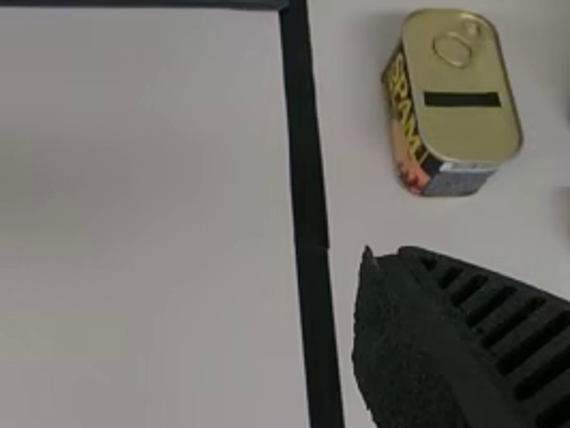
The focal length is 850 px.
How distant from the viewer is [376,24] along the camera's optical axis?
56.0 centimetres

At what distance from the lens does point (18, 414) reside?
41.3 cm

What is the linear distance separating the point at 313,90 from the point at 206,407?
208mm

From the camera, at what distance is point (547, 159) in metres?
0.538

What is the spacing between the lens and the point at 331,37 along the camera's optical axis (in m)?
0.549

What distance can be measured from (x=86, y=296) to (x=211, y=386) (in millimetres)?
82

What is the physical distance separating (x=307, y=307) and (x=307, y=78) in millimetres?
150

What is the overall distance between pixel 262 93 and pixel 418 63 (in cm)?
9.3

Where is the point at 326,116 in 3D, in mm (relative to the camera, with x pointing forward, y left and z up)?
(523, -23, 59)

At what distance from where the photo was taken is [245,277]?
46.8 centimetres

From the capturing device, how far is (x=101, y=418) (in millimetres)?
420

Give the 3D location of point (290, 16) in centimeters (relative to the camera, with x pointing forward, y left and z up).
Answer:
(55.1, -0.2, 12.7)

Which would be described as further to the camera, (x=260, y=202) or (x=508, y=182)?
(x=508, y=182)

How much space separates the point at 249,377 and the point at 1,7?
28.0cm

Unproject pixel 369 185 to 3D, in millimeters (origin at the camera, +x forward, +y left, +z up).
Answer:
(508, -47, 17)

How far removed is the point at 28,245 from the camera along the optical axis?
1.483 ft

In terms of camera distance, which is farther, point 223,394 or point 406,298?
point 223,394

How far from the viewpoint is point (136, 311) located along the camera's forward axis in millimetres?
448

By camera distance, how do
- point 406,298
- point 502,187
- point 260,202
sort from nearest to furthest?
point 406,298 → point 260,202 → point 502,187

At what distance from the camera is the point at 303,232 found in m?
0.487

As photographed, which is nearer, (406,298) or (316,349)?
(406,298)

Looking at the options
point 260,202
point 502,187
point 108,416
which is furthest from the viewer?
point 502,187

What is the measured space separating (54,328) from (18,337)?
0.020 m
